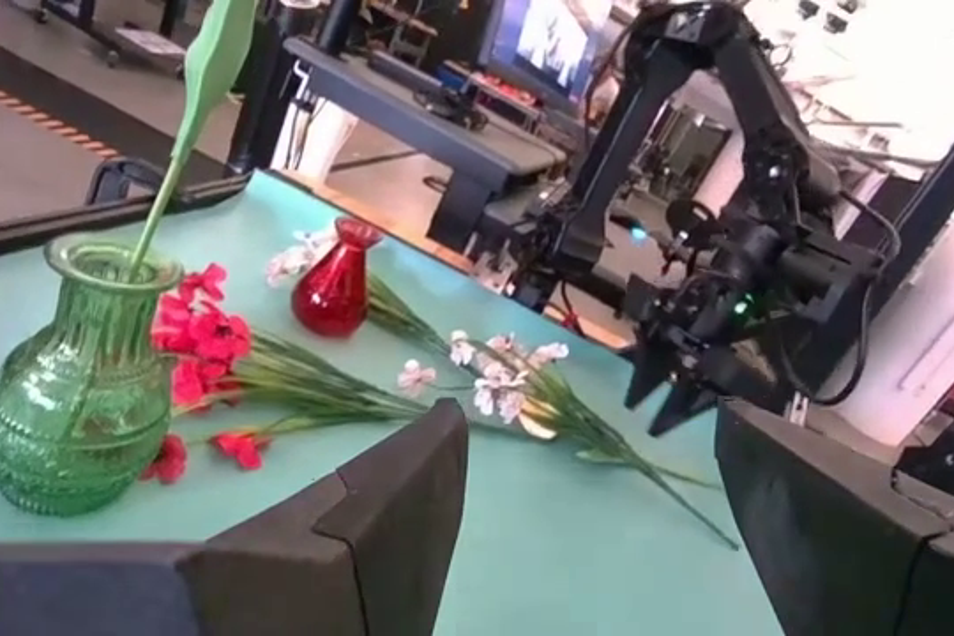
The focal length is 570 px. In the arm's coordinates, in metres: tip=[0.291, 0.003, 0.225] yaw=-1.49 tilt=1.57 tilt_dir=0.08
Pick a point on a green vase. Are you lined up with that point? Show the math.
Green vase: at (75, 407)
Going straight down, the gripper lands: below the image
Offset right in the image ≈ -0.164 m
Offset up in the image ≈ 0.128 m
Image right, in the arm's axes = (cos(yaw), sin(yaw)) = (cos(-1.49), sin(-1.49)) = (0.081, -0.997)
Image up, in the arm's axes = (-sin(yaw), cos(yaw)) = (0.997, 0.081)
Move = offset right · image right + offset up · image up = -0.164 · (0.081, -0.997) + 0.128 · (0.997, 0.081) = (0.114, 0.174) m
Goal = tip + move = (0.291, 0.003) + (0.114, 0.174) = (0.405, 0.177) m
Length of the move = √(0.114² + 0.174²) = 0.208 m
Lined up (within 0.02 m)? 0.208 ≥ 0.02, so no
